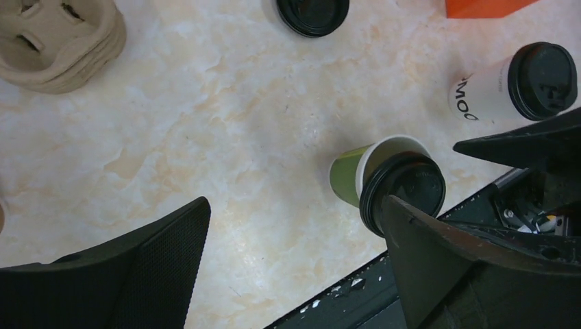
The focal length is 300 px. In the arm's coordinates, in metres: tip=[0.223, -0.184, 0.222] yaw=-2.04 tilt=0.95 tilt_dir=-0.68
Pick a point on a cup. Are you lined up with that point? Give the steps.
Cup: pixel (525, 88)
Where the gripper would land, going straight down: (243, 189)
Gap right in the picture ≈ 0.296 m
Gap up in the picture ≈ 0.114 m
Picture right, in the arm's axes = (cos(yaw), sin(yaw)) = (cos(-2.04), sin(-2.04)) = (-0.452, -0.892)
Picture up, in the arm's axes = (-sin(yaw), cos(yaw)) = (0.892, -0.452)
Move = gap right * picture right + gap up * picture up = 0.296 * (-0.452, -0.892) + 0.114 * (0.892, -0.452) = (-0.032, -0.316) m
Goal = tip + move = (0.223, -0.184) + (-0.032, -0.316) = (0.191, -0.500) m
Distance to move = sqrt((-0.032)^2 + (-0.316)^2) = 0.318 m
Lined up (within 0.02 m)? 0.318 >= 0.02, so no
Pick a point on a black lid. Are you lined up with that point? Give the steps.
Black lid: pixel (313, 17)
Where the gripper would land, going straight down: (243, 189)
Gap right in the picture ≈ 0.078 m
Gap up in the picture ≈ 0.210 m
Picture right, in the arm's axes = (cos(yaw), sin(yaw)) = (cos(-2.04), sin(-2.04)) = (-0.452, -0.892)
Picture up, in the arm's axes = (-sin(yaw), cos(yaw)) = (0.892, -0.452)
Move = gap right * picture right + gap up * picture up = 0.078 * (-0.452, -0.892) + 0.210 * (0.892, -0.452) = (0.152, -0.164) m
Goal = tip + move = (0.223, -0.184) + (0.152, -0.164) = (0.375, -0.348) m
Distance to move = sqrt(0.152^2 + (-0.164)^2) = 0.224 m
Lined up (within 0.02 m)? 0.224 >= 0.02, so no
